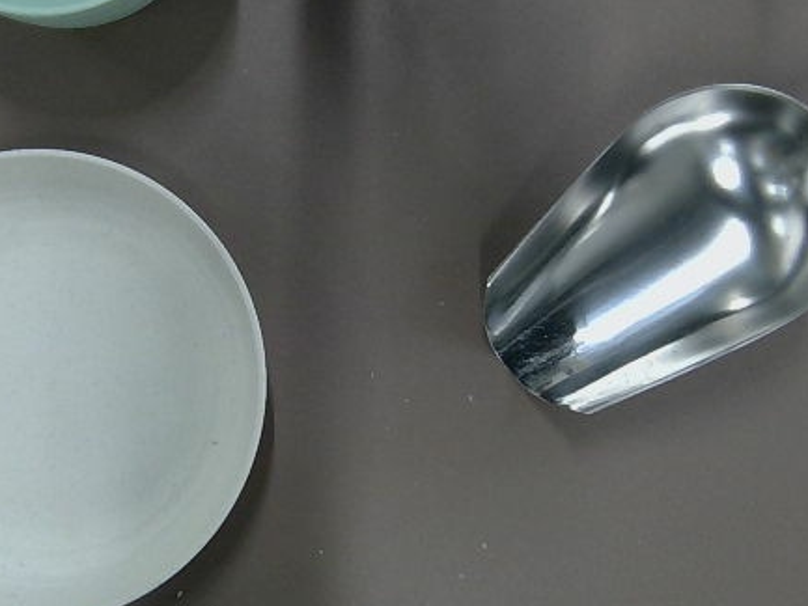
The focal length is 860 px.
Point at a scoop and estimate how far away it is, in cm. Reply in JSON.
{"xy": [710, 222], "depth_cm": 34.8}
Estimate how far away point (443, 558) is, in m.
0.37
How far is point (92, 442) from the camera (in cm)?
38.5
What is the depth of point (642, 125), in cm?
34.3
